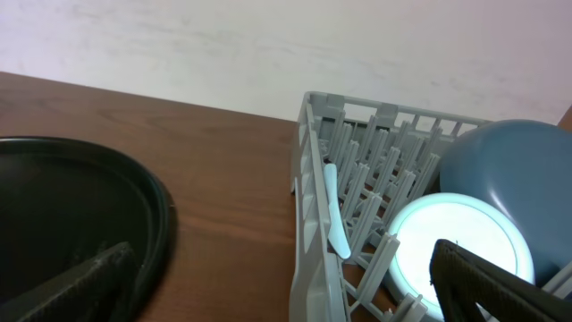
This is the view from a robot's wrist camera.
the pebbled round black tray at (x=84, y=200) along-axis distance ahead of gripper ... 20.2cm.
the pebbled round black tray left/right from fingers ... 22.5cm to the left.
